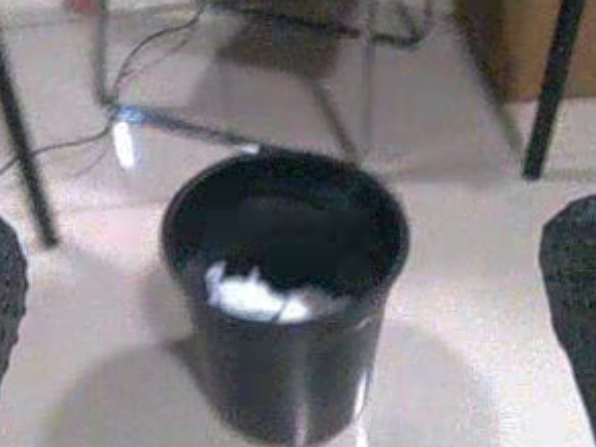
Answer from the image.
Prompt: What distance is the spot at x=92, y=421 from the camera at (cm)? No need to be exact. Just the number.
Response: 96

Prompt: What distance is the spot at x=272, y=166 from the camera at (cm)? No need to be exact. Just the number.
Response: 91

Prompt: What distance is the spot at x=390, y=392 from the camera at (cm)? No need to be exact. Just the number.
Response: 99

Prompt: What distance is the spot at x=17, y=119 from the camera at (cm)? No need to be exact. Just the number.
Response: 97

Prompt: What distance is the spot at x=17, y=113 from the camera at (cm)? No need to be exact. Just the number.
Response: 96

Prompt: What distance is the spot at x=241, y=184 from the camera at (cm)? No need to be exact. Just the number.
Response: 92

